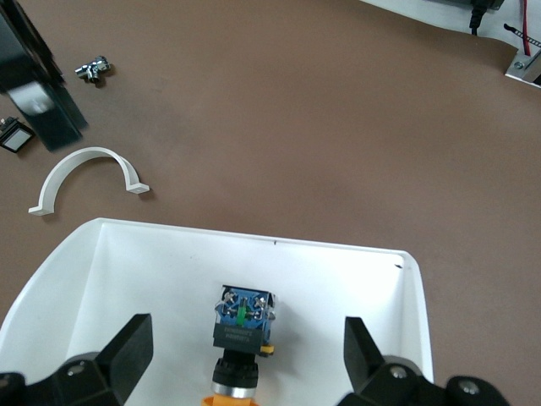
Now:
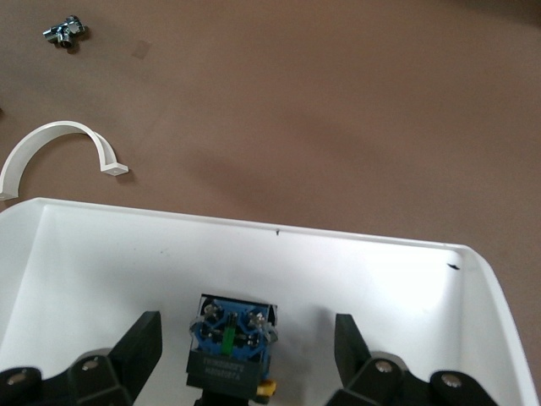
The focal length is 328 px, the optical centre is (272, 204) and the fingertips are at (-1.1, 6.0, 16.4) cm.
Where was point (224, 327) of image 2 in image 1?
[238, 307]
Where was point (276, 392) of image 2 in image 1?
[274, 352]
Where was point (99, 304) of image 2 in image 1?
[143, 297]
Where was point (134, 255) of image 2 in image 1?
[170, 261]
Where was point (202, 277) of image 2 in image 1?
[222, 275]
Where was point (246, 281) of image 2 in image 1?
[252, 279]
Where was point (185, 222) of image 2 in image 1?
[208, 235]
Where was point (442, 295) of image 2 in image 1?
[390, 288]
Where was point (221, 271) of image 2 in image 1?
[236, 270]
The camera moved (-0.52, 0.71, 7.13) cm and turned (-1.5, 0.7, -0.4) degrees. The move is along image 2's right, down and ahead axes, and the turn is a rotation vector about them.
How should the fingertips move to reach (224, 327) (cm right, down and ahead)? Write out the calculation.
Same point in image 1: (238, 307)
Lens distortion: small
Without the rotation = (238, 307) rotated by (1.5, -0.7, 0.4) degrees = (234, 298)
Shift in y = 298 - 327 = -29 px
Pixels from centre = 298 - 204 = 94 px
Depth = (focal length × move down - pixels from centre × move ahead) / shift = (328 × 0.71 - 94 × 7.13) / (-29) = (232.88 - 670.22) / (-29) = -437.34 / (-29) = 15.1 cm
Right of the camera = (x - centre x) × depth / focal length = (224 - 272) × 15.1 / 328 = -2.2 cm
Down from the camera = (y - centre y) × depth / focal length = (327 - 204) × 15.1 / 328 = 5.7 cm
From the fingertips = (right, down, depth) - fingertips = (-2.2, 5.7, 15.1) - (-1.1, 6.0, 16.4) = (-1.1, -0.3, -1.3) cm
Is that point where the fingertips would close? yes
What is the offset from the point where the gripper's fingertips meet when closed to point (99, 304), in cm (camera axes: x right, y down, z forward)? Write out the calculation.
Same point in image 1: (143, 297)
Lens distortion: small
Without the rotation = (143, 297) rotated by (1.5, -0.7, 0.4) degrees = (139, 287)
Shift in x = 139 - 99 = 40 px
Pixels from centre = 139 - 272 = -133 px
Depth = (focal length × move right - pixels from centre × move ahead) / shift = (328 × (-0.52) - (-133) × 7.13) / 40 = (-170.56 - (-948.29)) / 40 = 777.73 / 40 = 19.4 cm
Right of the camera ≈ -10.4 cm
Down from the camera ≈ 6.0 cm
From the fingertips = (right, down, depth) - fingertips = (-10.4, 6.0, 19.4) - (-1.1, 6.0, 16.4) = (-9.3, 0.0, 3.0) cm
Is that point where the fingertips would close? no
